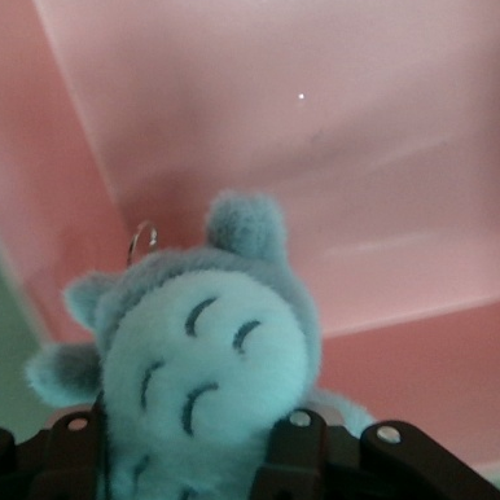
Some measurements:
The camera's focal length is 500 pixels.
Query: vertical distance from gripper axis to the pale striped belly at (205, 363) (end-effector frame), in centimetres?
Result: Up 2.8 cm.
Query: how far left or right do the fingers have to go to be in line with the pale striped belly at (205, 363)
[centimetres]
Result: Right 0.4 cm.
